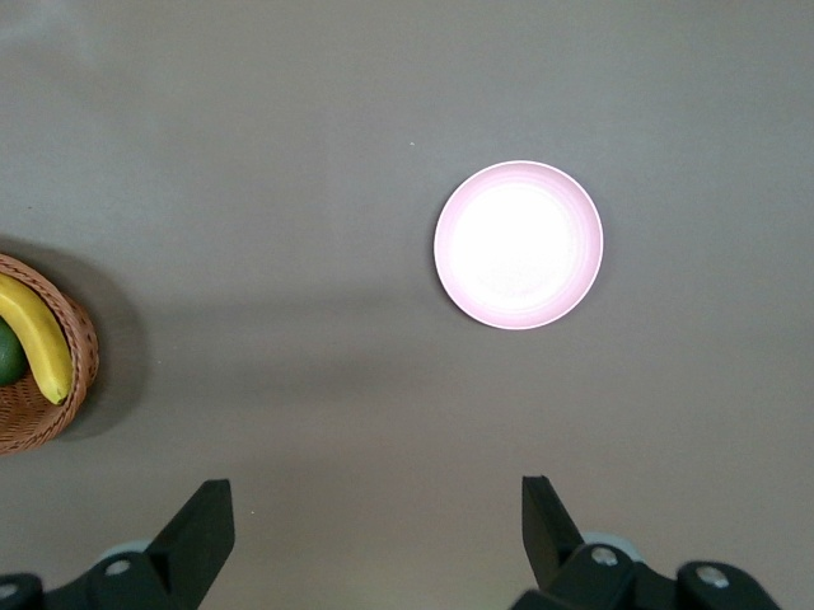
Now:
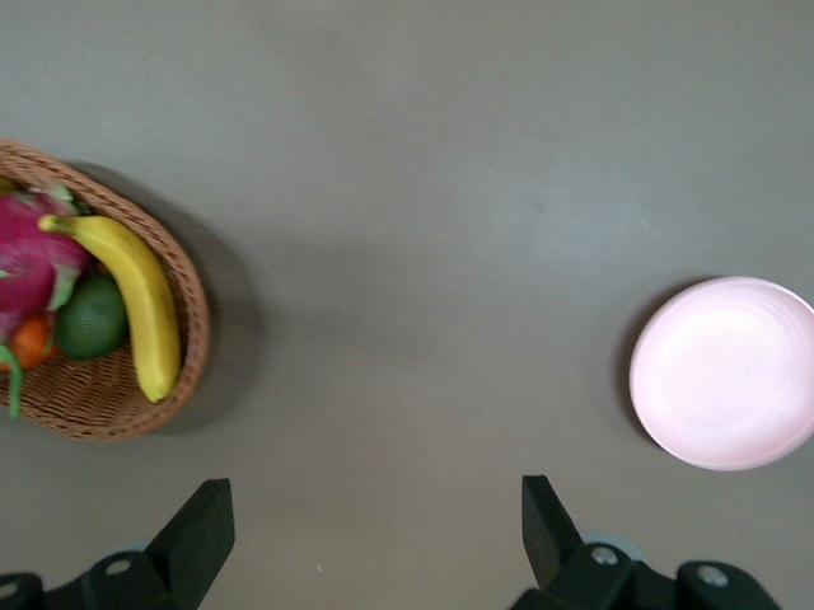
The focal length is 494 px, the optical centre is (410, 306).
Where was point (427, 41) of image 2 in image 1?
[191, 52]
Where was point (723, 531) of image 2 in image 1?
[571, 383]
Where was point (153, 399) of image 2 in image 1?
[55, 402]
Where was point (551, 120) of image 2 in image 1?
[308, 84]
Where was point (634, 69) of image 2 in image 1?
[359, 23]
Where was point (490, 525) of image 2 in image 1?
[378, 435]
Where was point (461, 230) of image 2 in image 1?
[268, 196]
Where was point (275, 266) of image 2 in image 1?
[134, 270]
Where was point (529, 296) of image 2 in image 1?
[341, 233]
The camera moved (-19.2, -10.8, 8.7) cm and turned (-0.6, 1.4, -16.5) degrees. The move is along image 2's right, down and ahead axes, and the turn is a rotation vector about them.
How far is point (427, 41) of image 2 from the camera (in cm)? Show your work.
In image 1: (191, 52)
Lens distortion: small
Corrected for the turn = (191, 52) rotated by (0.6, -1.4, 16.5) degrees = (259, -11)
Shift in x = 259 - 427 = -168 px
Pixels from centre = 259 - 410 = -151 px
Depth = (focal length * move right - pixels from centre * move ahead) / shift = (494 * (-19.2) - (-151) * 8.7) / (-168) = (-9484.8 - (-1313.7)) / (-168) = -8171.1 / (-168) = 48.6 cm
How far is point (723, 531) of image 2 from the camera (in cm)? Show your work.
In image 1: (571, 383)
Lens distortion: small
Corrected for the turn = (571, 383) rotated by (0.6, -1.4, 16.5) degrees = (530, 418)
Shift in x = 530 - 723 = -193 px
Pixels from centre = 530 - 410 = 120 px
Depth = (focal length * move right - pixels from centre * move ahead) / shift = (494 * (-19.2) - 120 * 8.7) / (-193) = (-9484.8 - 1044) / (-193) = -10528.8 / (-193) = 54.6 cm
